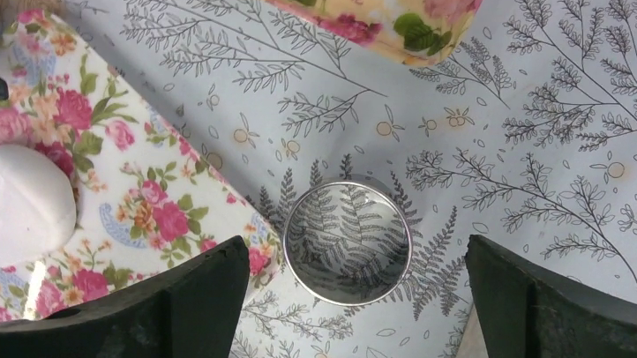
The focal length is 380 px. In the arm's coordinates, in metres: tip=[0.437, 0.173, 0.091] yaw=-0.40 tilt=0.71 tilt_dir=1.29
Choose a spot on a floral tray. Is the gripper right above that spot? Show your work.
Floral tray: at (161, 208)
Where the gripper would land: (373, 201)
Gap right in the image: about -0.137 m
Gap up in the image: about -0.006 m
Image right, in the arm's axes = (cos(yaw), sin(yaw)) = (cos(-0.40), sin(-0.40)) = (0.921, -0.389)
Image up, in the arm's axes = (-sin(yaw), cos(yaw)) = (0.389, 0.921)
Move = gap right * image right + gap up * image up = -0.137 * (0.921, -0.389) + (-0.006) * (0.389, 0.921) = (-0.129, 0.048) m
New position = tip + move = (0.437, 0.173) + (-0.129, 0.048) = (0.308, 0.221) m
Length of the move = sqrt((-0.129)^2 + 0.048^2) = 0.138 m
Lined up (within 0.02 m)? 0.138 >= 0.02, so no
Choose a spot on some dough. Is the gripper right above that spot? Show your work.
Dough: at (29, 215)
Where the gripper would land: (373, 201)
Gap right in the image: about -0.217 m
Gap up in the image: about -0.008 m
Image right, in the arm's axes = (cos(yaw), sin(yaw)) = (cos(-0.40), sin(-0.40)) = (0.921, -0.389)
Image up, in the arm's axes = (-sin(yaw), cos(yaw)) = (0.389, 0.921)
Move = gap right * image right + gap up * image up = -0.217 * (0.921, -0.389) + (-0.008) * (0.389, 0.921) = (-0.203, 0.077) m
New position = tip + move = (0.437, 0.173) + (-0.203, 0.077) = (0.234, 0.250) m
Length of the move = sqrt((-0.203)^2 + 0.077^2) = 0.217 m
Lined up (within 0.02 m)? 0.217 >= 0.02, so no
